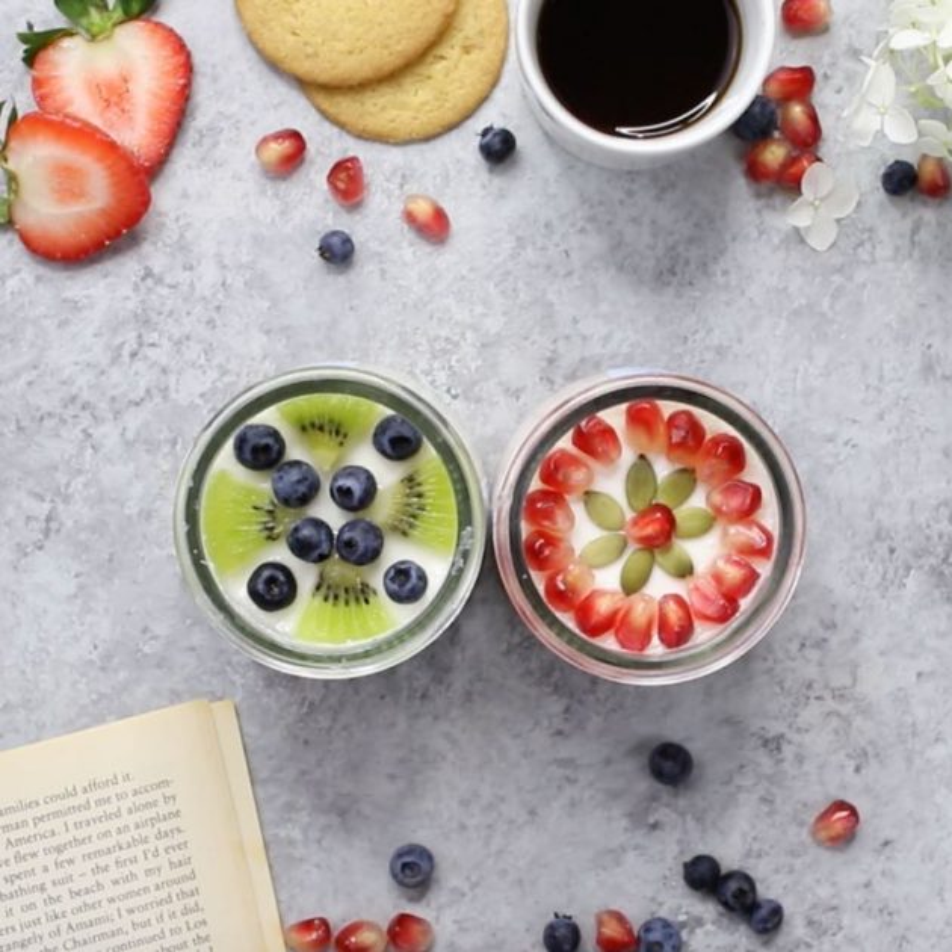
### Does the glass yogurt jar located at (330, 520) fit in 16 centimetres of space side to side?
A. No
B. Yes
B

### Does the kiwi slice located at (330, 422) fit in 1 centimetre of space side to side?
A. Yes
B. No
B

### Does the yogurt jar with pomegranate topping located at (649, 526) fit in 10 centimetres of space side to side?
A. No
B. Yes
B

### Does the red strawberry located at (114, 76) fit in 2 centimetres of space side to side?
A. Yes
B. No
B

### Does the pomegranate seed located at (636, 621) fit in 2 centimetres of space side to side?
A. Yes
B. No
A

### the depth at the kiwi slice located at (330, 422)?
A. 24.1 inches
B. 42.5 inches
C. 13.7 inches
A

